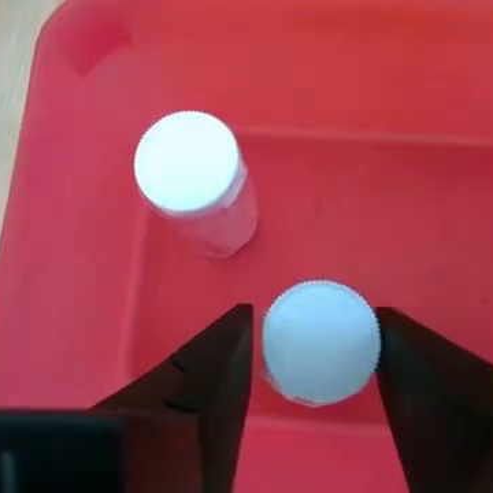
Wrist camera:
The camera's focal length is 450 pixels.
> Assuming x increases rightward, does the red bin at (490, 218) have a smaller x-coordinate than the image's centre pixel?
no
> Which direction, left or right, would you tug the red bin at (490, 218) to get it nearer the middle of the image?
left
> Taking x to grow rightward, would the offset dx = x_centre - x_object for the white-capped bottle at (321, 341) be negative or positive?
negative
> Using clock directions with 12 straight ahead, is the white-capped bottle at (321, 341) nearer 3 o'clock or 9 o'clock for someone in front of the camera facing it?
9 o'clock
